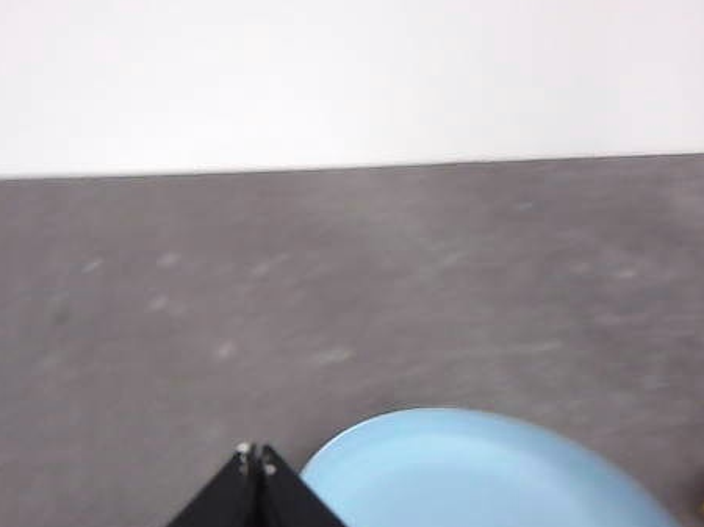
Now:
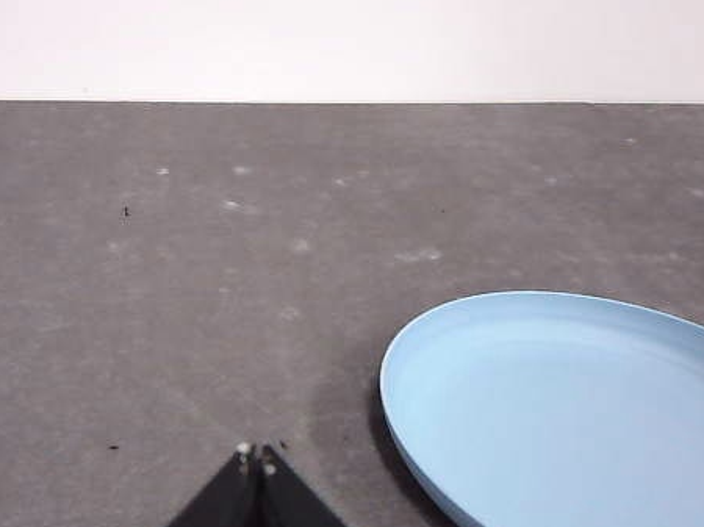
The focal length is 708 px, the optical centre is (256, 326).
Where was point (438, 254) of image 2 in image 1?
[349, 352]
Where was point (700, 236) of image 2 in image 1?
[575, 318]
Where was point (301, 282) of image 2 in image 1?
[225, 392]
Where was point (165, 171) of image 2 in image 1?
[94, 265]
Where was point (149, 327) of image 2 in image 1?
[87, 455]
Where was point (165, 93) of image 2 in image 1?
[93, 167]
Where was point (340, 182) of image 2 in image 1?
[260, 269]
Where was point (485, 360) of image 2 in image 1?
[384, 475]
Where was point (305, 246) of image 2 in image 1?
[230, 349]
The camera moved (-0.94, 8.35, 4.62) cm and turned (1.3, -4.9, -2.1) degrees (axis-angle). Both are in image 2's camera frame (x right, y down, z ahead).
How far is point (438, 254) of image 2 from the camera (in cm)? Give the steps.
In image 1: (349, 352)
Lens distortion: small
Corrected for the turn = (349, 352) rotated by (-1.3, 4.9, 2.1) degrees = (410, 373)
Shift in y = 373 - 254 = 119 px
Pixels from centre = 373 - 326 = 47 px
Depth = (focal length * move down - pixels from centre * move ahead) / shift = (708 * 8.35 - 47 * 4.62) / 119 = (5911.8 - 217.14) / 119 = 5694.66 / 119 = 47.9 cm
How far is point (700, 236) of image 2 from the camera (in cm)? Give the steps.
In image 1: (575, 318)
Lens distortion: small
Corrected for the turn = (575, 318) rotated by (-1.3, 4.9, 2.1) degrees = (651, 347)
Shift in y = 347 - 236 = 111 px
Pixels from centre = 347 - 326 = 21 px
Depth = (focal length * move down - pixels from centre * move ahead) / shift = (708 * 8.35 - 21 * 4.62) / 111 = (5911.8 - 97.02) / 111 = 5814.78 / 111 = 52.4 cm
